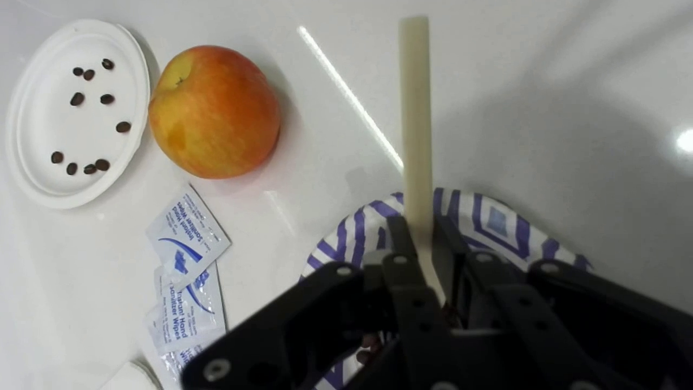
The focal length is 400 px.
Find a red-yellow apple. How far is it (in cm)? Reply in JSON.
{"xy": [216, 114], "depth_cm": 21.3}
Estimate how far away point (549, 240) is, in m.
0.169
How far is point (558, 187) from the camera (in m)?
0.203
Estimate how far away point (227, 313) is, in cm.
26.2
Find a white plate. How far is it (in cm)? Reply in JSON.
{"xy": [33, 124], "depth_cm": 34.8}
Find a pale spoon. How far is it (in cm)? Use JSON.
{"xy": [416, 97], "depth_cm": 14.7}
